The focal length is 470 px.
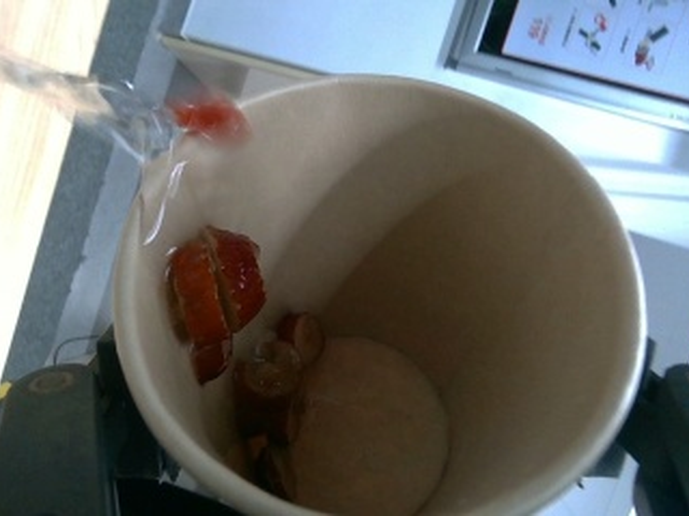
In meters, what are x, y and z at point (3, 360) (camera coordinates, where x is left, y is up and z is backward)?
(0.330, -0.099, -0.426)

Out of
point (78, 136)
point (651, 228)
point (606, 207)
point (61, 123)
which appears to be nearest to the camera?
point (606, 207)

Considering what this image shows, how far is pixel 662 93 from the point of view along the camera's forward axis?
1411mm

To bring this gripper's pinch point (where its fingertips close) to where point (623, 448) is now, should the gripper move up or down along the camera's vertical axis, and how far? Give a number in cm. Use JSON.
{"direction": "down", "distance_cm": 2.3}

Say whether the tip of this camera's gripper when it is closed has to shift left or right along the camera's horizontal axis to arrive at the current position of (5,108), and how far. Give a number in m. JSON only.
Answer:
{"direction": "left", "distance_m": 0.265}

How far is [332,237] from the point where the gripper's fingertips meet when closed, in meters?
0.023

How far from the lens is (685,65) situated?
4.600ft

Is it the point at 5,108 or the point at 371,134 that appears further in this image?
the point at 5,108

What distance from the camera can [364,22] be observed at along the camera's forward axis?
1420 mm

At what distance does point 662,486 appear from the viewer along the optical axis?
0.221ft

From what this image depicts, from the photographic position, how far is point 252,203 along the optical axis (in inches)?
4.08

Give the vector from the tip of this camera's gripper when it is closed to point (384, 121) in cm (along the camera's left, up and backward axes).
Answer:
(-0.8, 3.5, 1.4)

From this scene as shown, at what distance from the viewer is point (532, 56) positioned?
4.659 ft

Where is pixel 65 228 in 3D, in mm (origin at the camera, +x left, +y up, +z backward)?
(823, 86, -1319)

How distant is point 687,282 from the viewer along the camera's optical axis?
169.4 centimetres

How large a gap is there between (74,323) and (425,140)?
1693 millimetres

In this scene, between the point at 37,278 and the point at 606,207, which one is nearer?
the point at 606,207

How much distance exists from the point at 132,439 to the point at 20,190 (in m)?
0.408

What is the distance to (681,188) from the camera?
1.509m

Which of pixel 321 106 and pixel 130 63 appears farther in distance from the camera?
pixel 130 63

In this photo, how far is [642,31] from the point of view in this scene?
4.587ft

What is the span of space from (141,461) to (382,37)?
5.003 feet

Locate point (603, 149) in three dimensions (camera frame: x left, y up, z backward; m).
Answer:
(-0.776, 0.327, -1.457)

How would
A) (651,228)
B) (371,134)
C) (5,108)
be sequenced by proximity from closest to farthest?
(371,134), (5,108), (651,228)

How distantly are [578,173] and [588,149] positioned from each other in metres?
1.573

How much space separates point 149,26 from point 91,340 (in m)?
1.093

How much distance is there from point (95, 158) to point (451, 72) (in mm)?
1096
